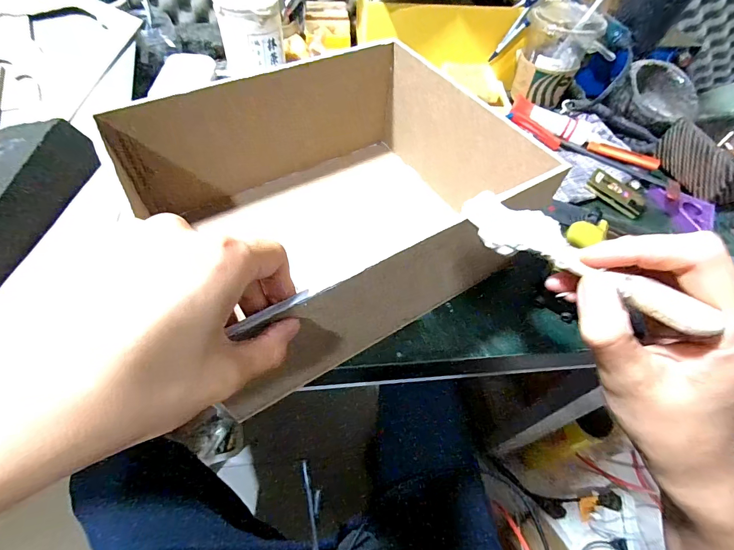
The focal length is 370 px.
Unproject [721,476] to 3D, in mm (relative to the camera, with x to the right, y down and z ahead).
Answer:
(179, 102, 187)

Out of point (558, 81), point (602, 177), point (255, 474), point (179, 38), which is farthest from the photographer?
point (255, 474)

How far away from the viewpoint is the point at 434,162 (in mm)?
408

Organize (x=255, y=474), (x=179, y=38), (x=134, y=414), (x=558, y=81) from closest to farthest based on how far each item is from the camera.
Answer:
(x=134, y=414), (x=558, y=81), (x=179, y=38), (x=255, y=474)

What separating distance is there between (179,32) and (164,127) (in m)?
0.34

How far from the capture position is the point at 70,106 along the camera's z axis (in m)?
0.44

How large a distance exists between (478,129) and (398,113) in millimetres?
119

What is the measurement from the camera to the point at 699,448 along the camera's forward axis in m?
0.18

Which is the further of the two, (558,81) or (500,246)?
(558,81)

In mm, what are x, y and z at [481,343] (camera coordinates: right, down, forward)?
(104, 62, 335)

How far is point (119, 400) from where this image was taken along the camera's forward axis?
117mm

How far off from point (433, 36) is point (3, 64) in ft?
1.76

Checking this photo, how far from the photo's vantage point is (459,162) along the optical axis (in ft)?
1.23

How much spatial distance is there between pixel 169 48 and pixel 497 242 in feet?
1.94

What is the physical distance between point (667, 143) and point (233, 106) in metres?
0.53

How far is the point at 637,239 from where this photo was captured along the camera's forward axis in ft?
0.58

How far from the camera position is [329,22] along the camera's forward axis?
22.30 inches

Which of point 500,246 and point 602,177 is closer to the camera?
point 500,246

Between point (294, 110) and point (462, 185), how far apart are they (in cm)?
20.3

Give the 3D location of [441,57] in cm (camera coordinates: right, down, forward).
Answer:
(10.8, -31.3, 53.4)

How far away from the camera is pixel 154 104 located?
32.3 centimetres

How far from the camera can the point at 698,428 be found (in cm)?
17.3
